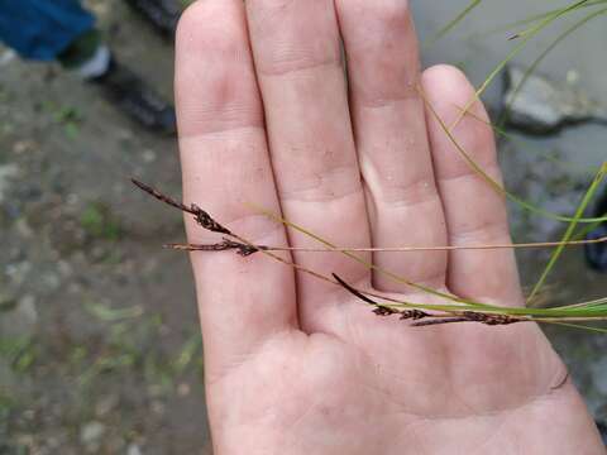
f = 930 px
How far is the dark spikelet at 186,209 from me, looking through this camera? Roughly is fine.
around 9 in

